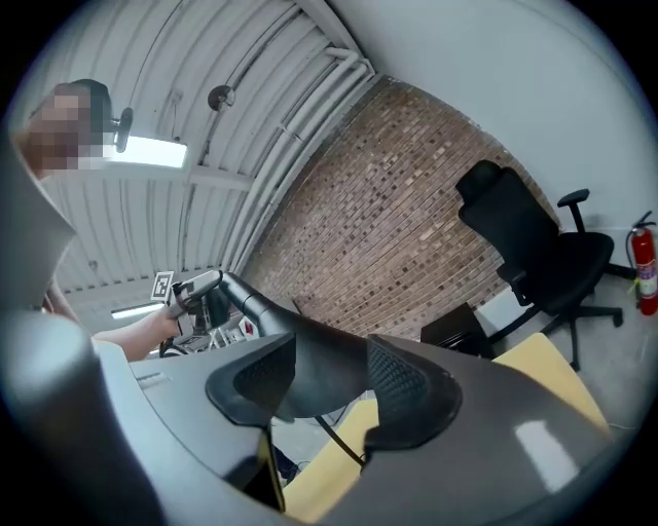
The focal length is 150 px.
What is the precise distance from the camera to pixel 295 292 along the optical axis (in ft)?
6.419

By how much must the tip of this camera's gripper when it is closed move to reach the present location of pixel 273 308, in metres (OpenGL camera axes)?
(-0.076, -0.016, -0.104)

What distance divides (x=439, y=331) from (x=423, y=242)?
67.3 centimetres

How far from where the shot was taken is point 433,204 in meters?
1.043

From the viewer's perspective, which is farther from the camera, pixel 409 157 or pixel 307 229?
pixel 307 229

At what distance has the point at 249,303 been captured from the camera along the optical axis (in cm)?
22.1

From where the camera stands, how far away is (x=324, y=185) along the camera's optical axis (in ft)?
5.036

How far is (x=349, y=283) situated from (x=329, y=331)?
4.470ft

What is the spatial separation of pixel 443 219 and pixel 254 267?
2598mm

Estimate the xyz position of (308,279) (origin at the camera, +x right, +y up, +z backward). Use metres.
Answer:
(-0.267, -0.224, -1.800)

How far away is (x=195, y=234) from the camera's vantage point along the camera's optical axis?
5.987 ft

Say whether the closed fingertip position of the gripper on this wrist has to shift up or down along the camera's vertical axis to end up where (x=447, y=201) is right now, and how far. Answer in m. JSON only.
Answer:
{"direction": "up", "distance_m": 0.505}

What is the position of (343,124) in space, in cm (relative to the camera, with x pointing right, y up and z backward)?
(12.9, 143.5, -132.3)

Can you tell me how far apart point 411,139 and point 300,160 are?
3.764 feet

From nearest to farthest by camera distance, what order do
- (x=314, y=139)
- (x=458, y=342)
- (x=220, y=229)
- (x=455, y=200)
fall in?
(x=458, y=342) → (x=455, y=200) → (x=314, y=139) → (x=220, y=229)

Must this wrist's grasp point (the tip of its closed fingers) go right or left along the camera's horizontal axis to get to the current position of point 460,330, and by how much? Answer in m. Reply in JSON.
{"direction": "right", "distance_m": 0.788}

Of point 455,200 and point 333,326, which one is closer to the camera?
point 455,200

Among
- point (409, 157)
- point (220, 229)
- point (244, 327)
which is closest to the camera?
point (409, 157)

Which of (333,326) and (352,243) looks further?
(333,326)

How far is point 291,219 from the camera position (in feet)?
6.039

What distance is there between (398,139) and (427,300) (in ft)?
4.624

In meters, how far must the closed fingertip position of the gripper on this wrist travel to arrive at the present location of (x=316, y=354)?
0.063

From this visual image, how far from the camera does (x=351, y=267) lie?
1.491m

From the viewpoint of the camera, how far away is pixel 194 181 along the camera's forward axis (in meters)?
1.137

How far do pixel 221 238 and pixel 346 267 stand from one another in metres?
2.146

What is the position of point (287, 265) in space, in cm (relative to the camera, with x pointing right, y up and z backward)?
(-57.6, -6.1, -197.2)

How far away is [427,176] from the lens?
3.380 ft
